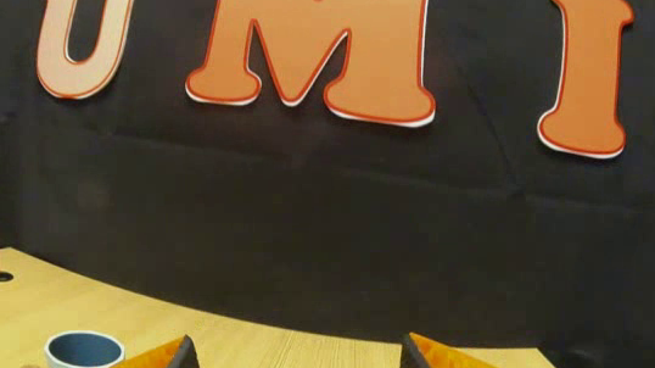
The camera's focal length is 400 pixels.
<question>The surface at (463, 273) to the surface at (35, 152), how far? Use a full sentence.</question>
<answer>The surface at (463, 273) and the surface at (35, 152) are 790 mm apart.</answer>
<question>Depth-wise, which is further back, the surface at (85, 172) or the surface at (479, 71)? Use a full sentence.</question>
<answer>As for the surface at (85, 172) and the surface at (479, 71), the farther away is the surface at (85, 172).</answer>
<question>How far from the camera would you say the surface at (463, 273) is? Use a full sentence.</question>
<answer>As far as I can tell, the surface at (463, 273) is 513 mm from the camera.</answer>
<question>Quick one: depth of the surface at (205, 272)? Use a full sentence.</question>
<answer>The surface at (205, 272) appears at a camera distance of 568 mm.</answer>
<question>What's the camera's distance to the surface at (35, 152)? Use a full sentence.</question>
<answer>The surface at (35, 152) sits 598 mm from the camera.</answer>
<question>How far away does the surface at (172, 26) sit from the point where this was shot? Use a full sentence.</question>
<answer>The range from the camera to the surface at (172, 26) is 530 mm.</answer>
